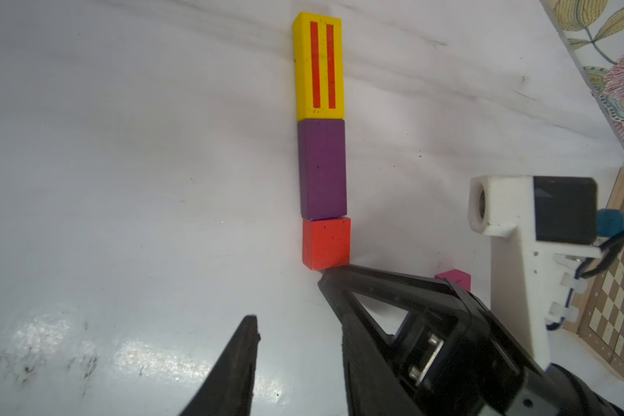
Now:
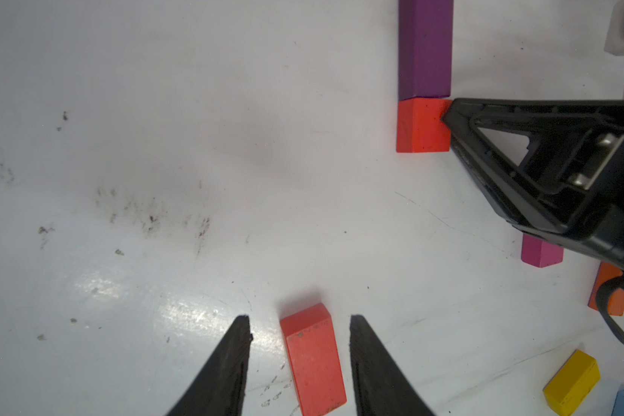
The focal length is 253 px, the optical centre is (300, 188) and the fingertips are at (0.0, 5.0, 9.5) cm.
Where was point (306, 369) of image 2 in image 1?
out of view
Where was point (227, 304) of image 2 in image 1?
out of view
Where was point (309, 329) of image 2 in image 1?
out of view
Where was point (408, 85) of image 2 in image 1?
[307, 208]
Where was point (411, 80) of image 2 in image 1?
[308, 206]
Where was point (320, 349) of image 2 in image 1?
out of view
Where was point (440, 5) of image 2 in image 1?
[331, 140]
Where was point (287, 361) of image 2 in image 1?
out of view
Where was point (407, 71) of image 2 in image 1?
[305, 195]
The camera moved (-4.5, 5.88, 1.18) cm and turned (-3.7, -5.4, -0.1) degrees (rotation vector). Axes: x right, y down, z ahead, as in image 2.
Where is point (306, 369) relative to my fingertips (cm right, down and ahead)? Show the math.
In image 1: out of view, so can't triangulate
Estimated depth ≈ 14.7 cm
Right of the camera ≈ 0.3 cm
Down from the camera ≈ 9.9 cm
From the fingertips = (right, down, depth) - fingertips = (0.3, 9.9, 14.7) - (0.0, 5.0, 9.5) = (0.3, 4.9, 5.2) cm
Is that point where the fingertips would close? no
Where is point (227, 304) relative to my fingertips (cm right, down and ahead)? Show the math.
In image 1: out of view, so can't triangulate
Estimated depth ≈ 14.3 cm
Right of the camera ≈ -4.2 cm
Down from the camera ≈ 6.1 cm
From the fingertips = (right, down, depth) - fingertips = (-4.2, 6.1, 14.3) - (0.0, 5.0, 9.5) = (-4.2, 1.1, 4.8) cm
Is that point where the fingertips would close? no
